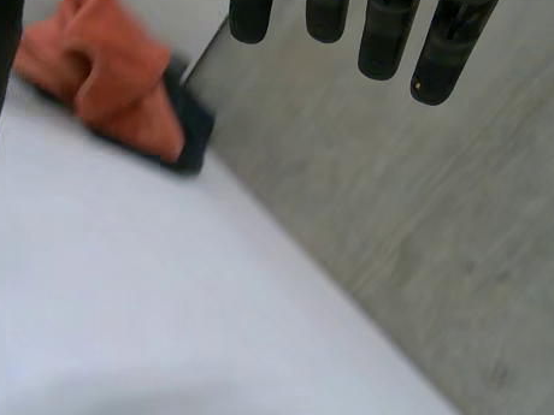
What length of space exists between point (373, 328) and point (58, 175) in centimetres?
47.1

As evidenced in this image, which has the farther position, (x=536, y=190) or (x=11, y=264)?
(x=536, y=190)

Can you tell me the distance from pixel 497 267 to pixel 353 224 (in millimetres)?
206

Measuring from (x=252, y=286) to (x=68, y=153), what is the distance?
0.882 feet

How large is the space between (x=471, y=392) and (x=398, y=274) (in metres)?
0.172

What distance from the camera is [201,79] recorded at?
99.4 cm

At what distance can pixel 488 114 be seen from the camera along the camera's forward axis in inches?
26.29

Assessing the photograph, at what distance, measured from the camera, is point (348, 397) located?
49.4 centimetres

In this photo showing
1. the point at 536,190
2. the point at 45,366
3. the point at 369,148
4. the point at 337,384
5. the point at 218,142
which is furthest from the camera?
the point at 218,142

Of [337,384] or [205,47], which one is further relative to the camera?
[205,47]

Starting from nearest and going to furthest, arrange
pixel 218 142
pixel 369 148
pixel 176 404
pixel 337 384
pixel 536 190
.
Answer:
pixel 176 404
pixel 337 384
pixel 536 190
pixel 369 148
pixel 218 142

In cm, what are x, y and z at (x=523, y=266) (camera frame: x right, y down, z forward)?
(30.0, 7.2, 60.8)

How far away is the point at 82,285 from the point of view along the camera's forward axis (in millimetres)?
364

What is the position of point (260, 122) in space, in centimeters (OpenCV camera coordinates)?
(-3.2, -15.8, 88.1)

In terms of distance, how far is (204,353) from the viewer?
39.7 cm

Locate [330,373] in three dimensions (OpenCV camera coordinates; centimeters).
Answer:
(5.6, 17.6, 51.0)

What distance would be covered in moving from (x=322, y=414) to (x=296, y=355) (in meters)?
0.072

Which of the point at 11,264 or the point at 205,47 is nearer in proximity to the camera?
the point at 11,264

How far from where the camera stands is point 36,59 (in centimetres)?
62.6

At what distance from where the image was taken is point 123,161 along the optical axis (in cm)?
62.6

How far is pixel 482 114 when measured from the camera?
0.673 metres

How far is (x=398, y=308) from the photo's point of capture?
678 mm

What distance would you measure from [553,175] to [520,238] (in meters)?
0.087
